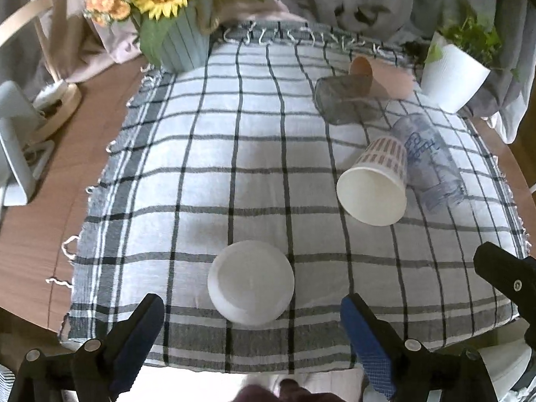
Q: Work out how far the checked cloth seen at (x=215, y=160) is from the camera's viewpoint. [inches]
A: 10.9 inches
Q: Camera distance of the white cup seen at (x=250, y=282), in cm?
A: 16.0 centimeters
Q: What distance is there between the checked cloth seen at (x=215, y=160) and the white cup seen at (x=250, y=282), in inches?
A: 6.8 inches
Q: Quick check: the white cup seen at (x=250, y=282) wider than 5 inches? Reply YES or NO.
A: NO
